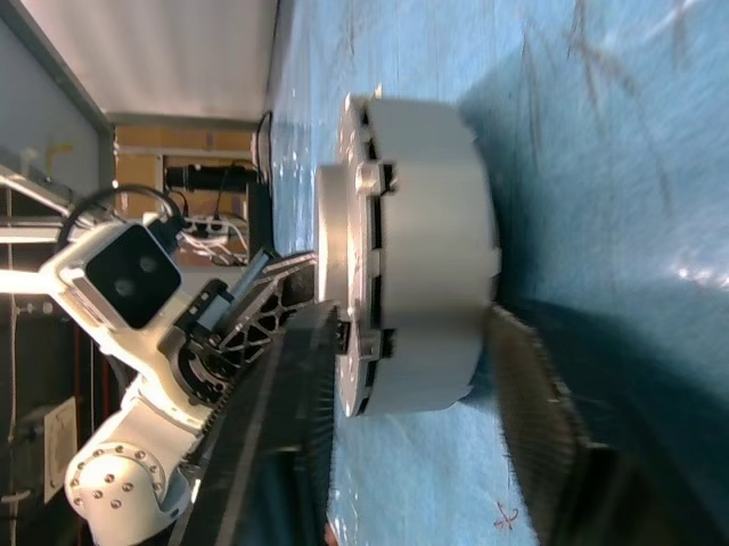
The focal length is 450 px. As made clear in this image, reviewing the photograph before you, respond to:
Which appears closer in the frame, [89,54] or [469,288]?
[469,288]

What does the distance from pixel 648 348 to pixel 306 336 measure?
5.9 cm

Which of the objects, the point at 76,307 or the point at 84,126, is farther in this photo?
the point at 84,126

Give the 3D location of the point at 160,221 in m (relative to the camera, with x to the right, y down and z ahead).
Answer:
(-0.104, -0.029, 0.233)

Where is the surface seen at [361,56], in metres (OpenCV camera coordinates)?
(0.001, -0.118, 0.239)

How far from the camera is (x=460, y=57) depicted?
13.4 cm

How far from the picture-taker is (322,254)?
0.342ft

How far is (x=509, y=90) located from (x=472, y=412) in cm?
8.9

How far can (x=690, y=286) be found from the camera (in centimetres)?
6.8

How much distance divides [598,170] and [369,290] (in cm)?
4.9

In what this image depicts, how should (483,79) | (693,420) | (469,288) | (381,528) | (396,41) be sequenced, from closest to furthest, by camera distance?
(693,420) → (469,288) → (483,79) → (396,41) → (381,528)

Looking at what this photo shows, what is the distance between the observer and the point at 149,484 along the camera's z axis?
26.8 centimetres

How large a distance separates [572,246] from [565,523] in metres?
0.052

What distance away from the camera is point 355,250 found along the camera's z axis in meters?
0.094

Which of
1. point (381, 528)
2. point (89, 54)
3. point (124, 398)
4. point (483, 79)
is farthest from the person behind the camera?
point (89, 54)

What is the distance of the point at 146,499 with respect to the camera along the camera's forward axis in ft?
0.882

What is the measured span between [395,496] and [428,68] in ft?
0.596

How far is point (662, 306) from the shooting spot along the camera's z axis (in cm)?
7.3

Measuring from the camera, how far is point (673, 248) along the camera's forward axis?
0.231ft

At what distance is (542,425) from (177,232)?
0.215m

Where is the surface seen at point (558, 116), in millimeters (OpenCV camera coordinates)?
(42, -34, 94)

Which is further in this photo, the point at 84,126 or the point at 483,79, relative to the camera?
the point at 84,126

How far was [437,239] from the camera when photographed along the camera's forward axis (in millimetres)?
89
